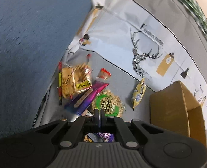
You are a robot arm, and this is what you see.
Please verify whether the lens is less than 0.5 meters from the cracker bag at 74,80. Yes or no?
yes

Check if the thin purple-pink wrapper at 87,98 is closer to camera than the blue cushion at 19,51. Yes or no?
no

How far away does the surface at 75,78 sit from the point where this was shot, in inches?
around 8.3 inches

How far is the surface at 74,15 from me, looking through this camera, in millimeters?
around 174 millimeters

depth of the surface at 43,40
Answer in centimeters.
around 9.6 centimeters

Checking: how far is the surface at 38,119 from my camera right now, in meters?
around 0.163 meters

